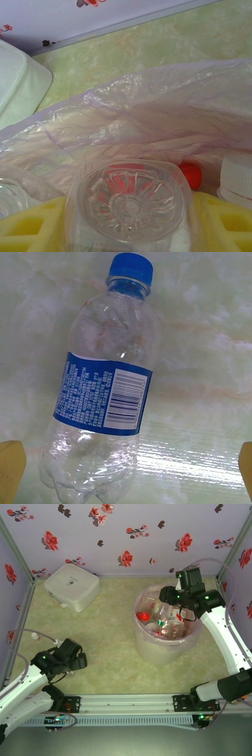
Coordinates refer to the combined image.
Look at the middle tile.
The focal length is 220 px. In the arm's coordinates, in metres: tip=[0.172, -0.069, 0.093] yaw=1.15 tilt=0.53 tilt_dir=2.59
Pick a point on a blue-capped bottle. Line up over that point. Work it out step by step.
Blue-capped bottle: at (102, 400)
Where the gripper would land: (128, 424)
Offset right in the image ~ -0.015 m
Offset up in the image ~ 0.015 m
Image right, in the arm's axes = (cos(yaw), sin(yaw)) = (cos(1.15), sin(1.15)) = (0.408, 0.913)
Image up, in the arm's axes = (-sin(yaw), cos(yaw)) = (-0.913, 0.408)
Move = offset right * image right + offset up * image up = -0.015 * (0.408, 0.913) + 0.015 * (-0.913, 0.408) = (-0.020, -0.008) m
New position = tip + move = (0.172, -0.069) + (-0.020, -0.008) = (0.152, -0.077) m
Length of the move = sqrt((-0.020)**2 + (-0.008)**2) = 0.022 m
Lined up already (within 0.02 m)? 0.022 >= 0.02, so no
